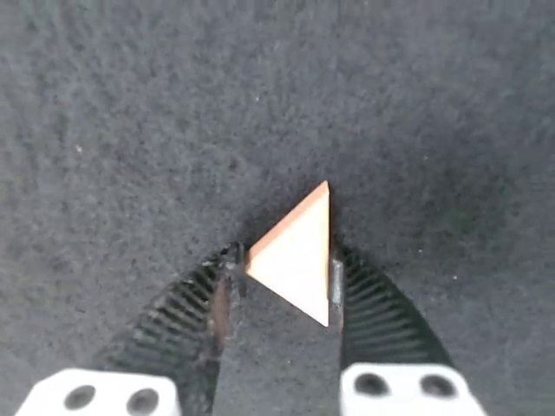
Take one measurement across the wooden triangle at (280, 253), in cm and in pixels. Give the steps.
Actual size ≈ 2.3 cm
Endpoints: (248, 253), (329, 253)
Size in pixels = 329 − 248 = 81 px
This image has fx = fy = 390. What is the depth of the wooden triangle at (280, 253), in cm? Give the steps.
Depth = focal length × actual size / size in pixels = 390 × 2.3 / 81 = 11.1 cm
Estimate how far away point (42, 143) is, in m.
0.102
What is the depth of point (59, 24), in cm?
8.8
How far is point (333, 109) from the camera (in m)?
0.093
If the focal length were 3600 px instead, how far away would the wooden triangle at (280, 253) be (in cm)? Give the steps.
Depth = focal length × actual size / size in pixels = 3600 × 2.3 / 81 = 102.2 cm
